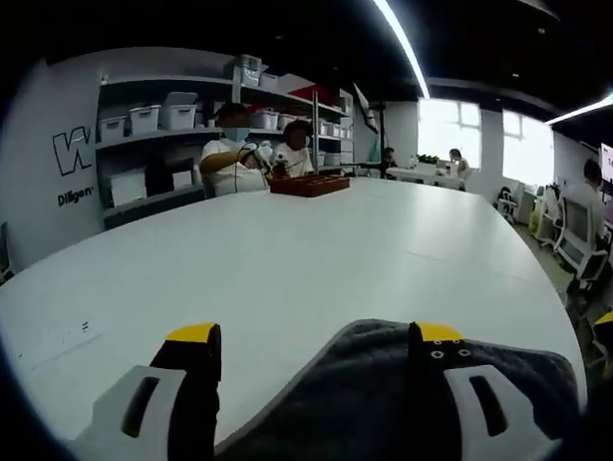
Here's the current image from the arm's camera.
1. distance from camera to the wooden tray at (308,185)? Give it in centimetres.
82.5 cm.
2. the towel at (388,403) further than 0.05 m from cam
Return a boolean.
True
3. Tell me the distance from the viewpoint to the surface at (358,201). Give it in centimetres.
75.7 cm.
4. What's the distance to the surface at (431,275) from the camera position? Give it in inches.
11.1 in.
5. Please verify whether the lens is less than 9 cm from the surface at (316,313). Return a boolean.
False
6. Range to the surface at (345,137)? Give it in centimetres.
393.8 cm.
